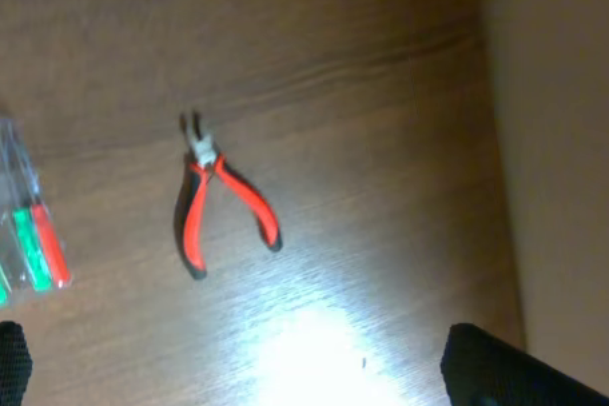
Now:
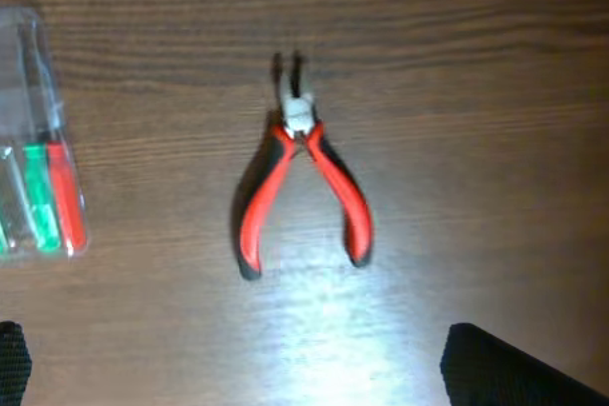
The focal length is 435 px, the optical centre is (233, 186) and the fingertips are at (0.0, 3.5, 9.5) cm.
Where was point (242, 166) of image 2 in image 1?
[174, 197]
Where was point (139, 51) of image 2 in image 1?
[85, 132]
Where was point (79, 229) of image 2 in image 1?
[63, 267]
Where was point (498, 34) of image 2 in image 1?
[322, 75]
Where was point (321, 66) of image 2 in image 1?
[213, 117]
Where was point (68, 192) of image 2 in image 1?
[52, 239]
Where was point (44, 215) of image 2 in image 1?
[37, 260]
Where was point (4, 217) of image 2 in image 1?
[6, 268]
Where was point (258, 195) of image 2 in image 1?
[190, 215]
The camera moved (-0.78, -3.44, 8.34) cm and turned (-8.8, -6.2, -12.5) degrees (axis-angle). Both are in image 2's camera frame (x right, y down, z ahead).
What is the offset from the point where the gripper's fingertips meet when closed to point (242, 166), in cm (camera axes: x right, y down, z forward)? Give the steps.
Same point in image 1: (174, 197)
Lens distortion: small
With the camera's turn undone = (174, 197) rotated by (8.8, 6.2, 12.5) degrees = (227, 123)
Shift in y = 123 - 166 = -43 px
Pixels from centre = 123 - 186 = -63 px
Depth = (focal length * move down - pixels from centre * move ahead) / shift = (435 * (-3.44) - (-63) * 8.34) / (-43) = (-1496.4 - (-525.42)) / (-43) = -970.98 / (-43) = 22.6 cm
Right of the camera = (x - centre x) * depth / focal length = (242 - 233) * 22.6 / 435 = 0.5 cm
Down from the camera = (y - centre y) * depth / focal length = (166 - 186) * 22.6 / 435 = -1.0 cm
Offset = (right, down, depth) - fingertips = (0.5, -1.0, 22.6) - (0.0, 3.5, 9.5) = (0.5, -4.5, 13.1) cm
Between the fingers? no
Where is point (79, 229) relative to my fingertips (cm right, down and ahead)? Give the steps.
Same point in image 1: (63, 267)
Lens distortion: small
With the camera's turn undone = (63, 267) rotated by (8.8, 6.2, 12.5) degrees = (111, 166)
Shift in y = 166 - 229 = -63 px
Pixels from centre = 166 - 186 = -20 px
Depth = (focal length * move down - pixels from centre * move ahead) / shift = (435 * (-3.44) - (-20) * 8.34) / (-63) = (-1496.4 - (-166.8)) / (-63) = -1329.6 / (-63) = 21.1 cm
Right of the camera = (x - centre x) * depth / focal length = (79 - 233) * 21.1 / 435 = -7.5 cm
Down from the camera = (y - centre y) * depth / focal length = (229 - 186) * 21.1 / 435 = 2.1 cm
Offset = (right, down, depth) - fingertips = (-7.5, 2.1, 21.1) - (0.0, 3.5, 9.5) = (-7.5, -1.4, 11.6) cm
Between the fingers? no
